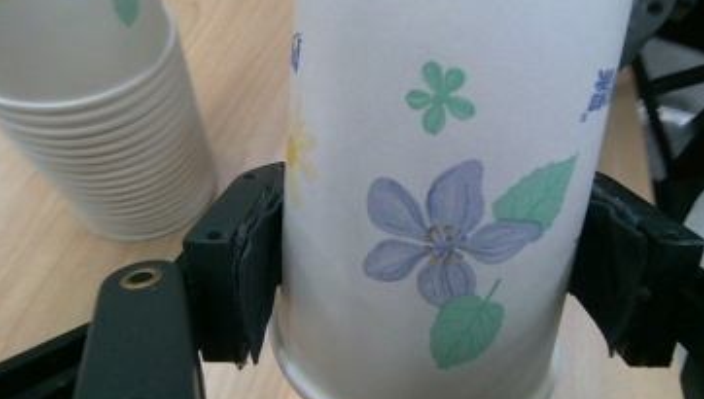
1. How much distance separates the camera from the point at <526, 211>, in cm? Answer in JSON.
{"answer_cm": 6.5}
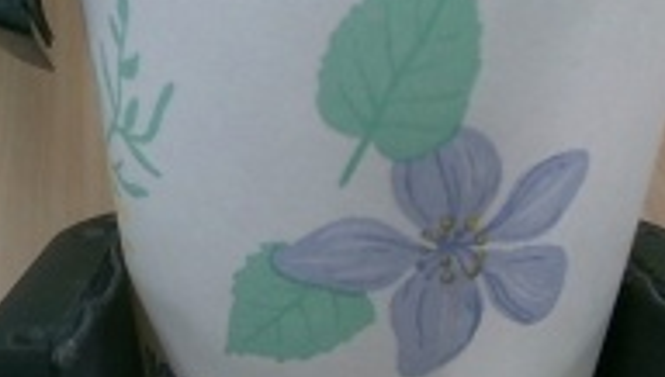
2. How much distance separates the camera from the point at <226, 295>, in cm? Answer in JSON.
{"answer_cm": 7.0}
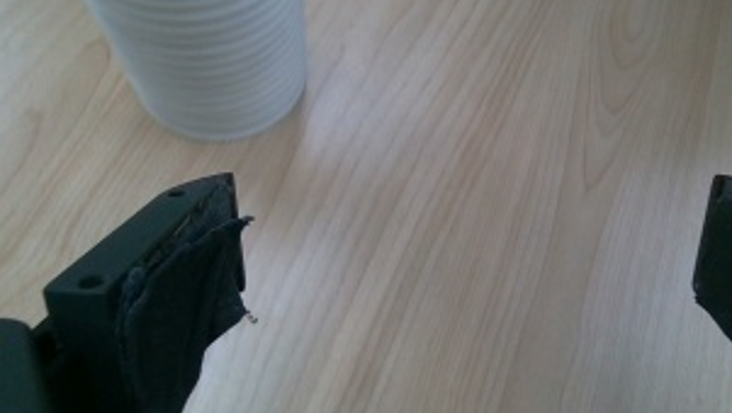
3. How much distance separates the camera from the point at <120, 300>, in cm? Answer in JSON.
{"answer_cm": 6.5}
